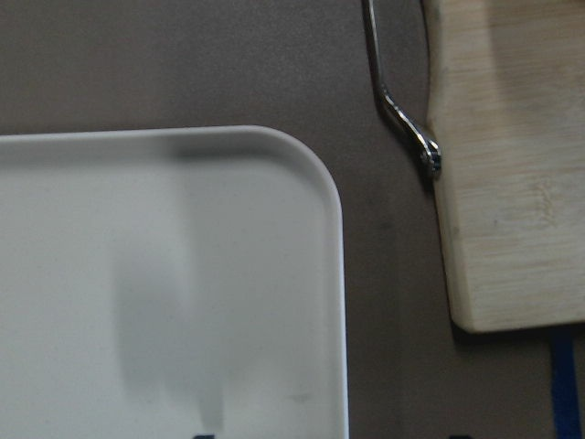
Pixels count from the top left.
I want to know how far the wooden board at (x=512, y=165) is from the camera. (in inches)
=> Roughly 5.9 inches.
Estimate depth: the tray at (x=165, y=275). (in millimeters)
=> I'd estimate 168 millimeters.
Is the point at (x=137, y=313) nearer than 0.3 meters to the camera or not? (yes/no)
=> Yes
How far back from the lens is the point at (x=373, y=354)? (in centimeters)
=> Estimated at 16.4 centimeters.
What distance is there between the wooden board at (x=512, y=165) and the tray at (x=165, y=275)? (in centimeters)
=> Around 13.6 centimeters.
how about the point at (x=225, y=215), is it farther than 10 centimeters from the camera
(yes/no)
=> Yes
